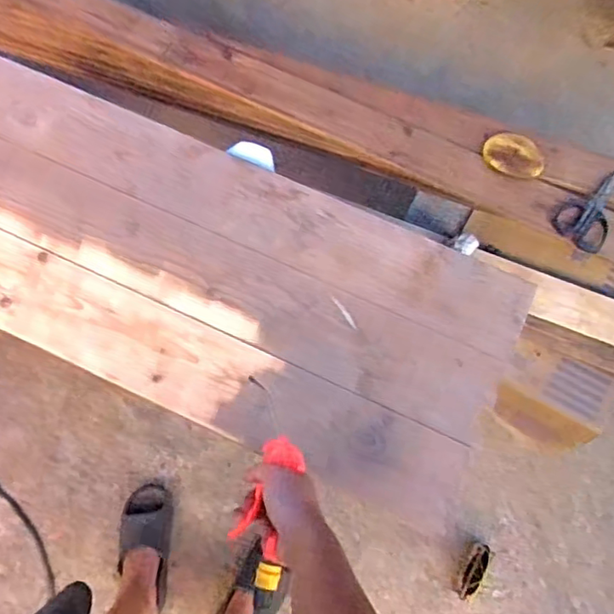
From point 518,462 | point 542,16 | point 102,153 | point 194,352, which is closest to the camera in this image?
point 194,352

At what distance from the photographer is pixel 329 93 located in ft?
3.071

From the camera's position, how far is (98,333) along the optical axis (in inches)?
30.41

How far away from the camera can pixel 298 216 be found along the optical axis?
82.1 centimetres

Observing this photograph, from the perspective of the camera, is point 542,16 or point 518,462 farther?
point 542,16

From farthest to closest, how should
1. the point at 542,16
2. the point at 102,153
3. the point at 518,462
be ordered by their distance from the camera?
the point at 542,16, the point at 518,462, the point at 102,153

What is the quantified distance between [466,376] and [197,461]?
2.686 feet

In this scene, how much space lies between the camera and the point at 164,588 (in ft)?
4.246

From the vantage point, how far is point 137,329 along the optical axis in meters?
0.776

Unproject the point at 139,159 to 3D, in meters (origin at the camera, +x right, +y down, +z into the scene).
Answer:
(-0.250, -0.221, 0.865)

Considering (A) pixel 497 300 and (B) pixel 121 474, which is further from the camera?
(B) pixel 121 474

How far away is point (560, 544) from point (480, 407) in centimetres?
74.6

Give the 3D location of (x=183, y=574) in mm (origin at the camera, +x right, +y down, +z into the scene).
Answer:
(-280, 607, 1304)

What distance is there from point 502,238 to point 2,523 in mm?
1263

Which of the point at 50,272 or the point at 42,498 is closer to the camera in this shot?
the point at 50,272

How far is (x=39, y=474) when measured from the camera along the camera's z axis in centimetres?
134.7

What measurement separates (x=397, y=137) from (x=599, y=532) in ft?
3.417

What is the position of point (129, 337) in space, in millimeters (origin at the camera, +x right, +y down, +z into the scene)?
(-237, 40, 773)

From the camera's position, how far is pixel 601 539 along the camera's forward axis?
4.270ft

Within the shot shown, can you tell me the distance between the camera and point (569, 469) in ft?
4.266

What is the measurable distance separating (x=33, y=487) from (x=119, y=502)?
0.200m

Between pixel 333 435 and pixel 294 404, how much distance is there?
0.214ft

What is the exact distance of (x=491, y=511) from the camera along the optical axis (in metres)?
1.295
